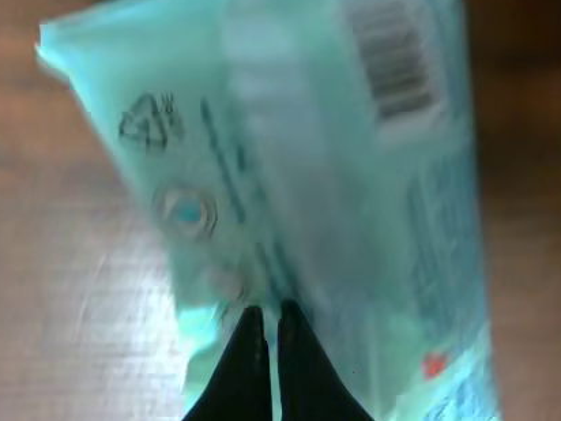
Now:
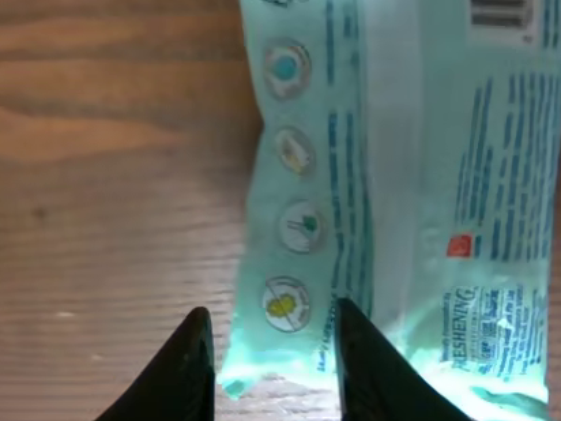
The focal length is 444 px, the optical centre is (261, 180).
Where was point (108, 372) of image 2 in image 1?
out of view
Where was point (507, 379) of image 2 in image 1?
out of view
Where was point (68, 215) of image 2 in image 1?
out of view
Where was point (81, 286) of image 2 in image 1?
out of view
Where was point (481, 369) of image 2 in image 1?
out of view
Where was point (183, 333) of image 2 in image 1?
on the gripper
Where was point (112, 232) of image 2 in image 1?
out of view
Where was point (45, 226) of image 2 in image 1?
out of view
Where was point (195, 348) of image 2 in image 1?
on the gripper
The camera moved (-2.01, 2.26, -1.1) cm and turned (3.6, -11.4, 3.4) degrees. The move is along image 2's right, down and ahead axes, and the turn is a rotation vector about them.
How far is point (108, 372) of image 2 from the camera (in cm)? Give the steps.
In image 1: out of view, so can't triangulate
Depth by eye ≈ 14.9 cm
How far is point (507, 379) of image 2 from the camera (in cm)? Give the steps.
In image 1: out of view, so can't triangulate
Depth by eye ≈ 9.9 cm
